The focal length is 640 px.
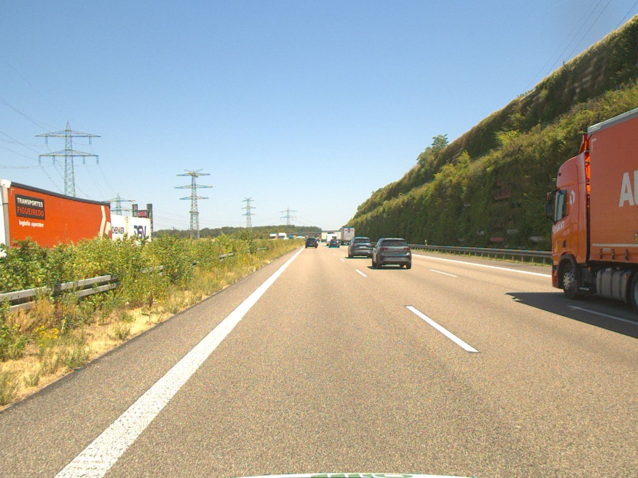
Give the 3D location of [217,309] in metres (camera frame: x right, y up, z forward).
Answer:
(-2.19, -1.44, 13.91)

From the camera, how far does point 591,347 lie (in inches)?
356

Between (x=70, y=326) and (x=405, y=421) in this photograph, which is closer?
(x=405, y=421)

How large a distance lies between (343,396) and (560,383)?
7.90ft

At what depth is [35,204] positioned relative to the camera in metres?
28.6

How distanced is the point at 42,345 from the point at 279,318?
4990 mm

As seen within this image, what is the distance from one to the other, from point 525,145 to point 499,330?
44.8 metres

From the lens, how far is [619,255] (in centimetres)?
1378

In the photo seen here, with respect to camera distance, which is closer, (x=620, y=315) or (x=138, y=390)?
(x=138, y=390)

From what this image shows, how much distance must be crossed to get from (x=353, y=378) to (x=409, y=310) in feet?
23.0

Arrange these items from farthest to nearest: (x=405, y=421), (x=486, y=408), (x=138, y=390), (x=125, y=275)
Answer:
(x=125, y=275) → (x=138, y=390) → (x=486, y=408) → (x=405, y=421)

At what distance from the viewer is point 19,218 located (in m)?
26.9

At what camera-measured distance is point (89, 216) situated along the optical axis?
3542cm

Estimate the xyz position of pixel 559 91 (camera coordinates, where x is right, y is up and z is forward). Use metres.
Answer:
(23.05, 13.48, 61.30)

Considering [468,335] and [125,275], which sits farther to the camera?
[125,275]

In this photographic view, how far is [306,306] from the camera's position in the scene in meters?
14.7

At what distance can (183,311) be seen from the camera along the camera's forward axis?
43.8 feet

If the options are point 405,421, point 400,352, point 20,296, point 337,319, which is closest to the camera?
point 405,421

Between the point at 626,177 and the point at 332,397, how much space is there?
9.99 m

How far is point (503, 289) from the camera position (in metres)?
19.0

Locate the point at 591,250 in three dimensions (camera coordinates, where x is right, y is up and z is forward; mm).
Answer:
(6556, -274, 15380)

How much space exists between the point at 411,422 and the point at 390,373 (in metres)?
1.96

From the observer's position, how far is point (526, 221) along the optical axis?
49520 millimetres
